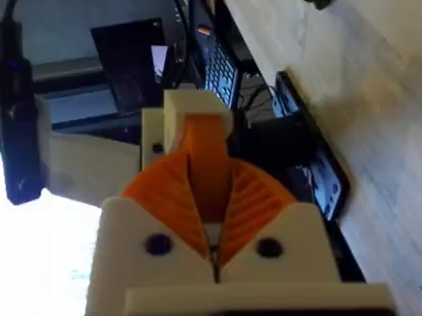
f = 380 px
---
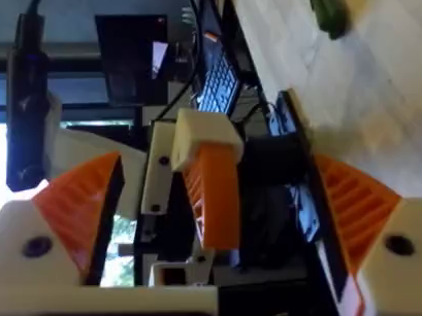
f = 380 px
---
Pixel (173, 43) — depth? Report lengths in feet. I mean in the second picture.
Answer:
6.0
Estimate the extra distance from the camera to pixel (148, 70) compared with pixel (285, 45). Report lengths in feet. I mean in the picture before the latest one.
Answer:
5.3
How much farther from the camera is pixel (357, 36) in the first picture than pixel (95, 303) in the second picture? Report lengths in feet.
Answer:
0.6
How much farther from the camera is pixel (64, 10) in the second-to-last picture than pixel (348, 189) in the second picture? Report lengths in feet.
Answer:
9.4
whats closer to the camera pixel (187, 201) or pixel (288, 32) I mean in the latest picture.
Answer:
pixel (187, 201)
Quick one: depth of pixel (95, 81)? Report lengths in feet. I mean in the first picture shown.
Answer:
11.2
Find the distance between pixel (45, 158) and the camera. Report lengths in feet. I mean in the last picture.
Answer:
1.1
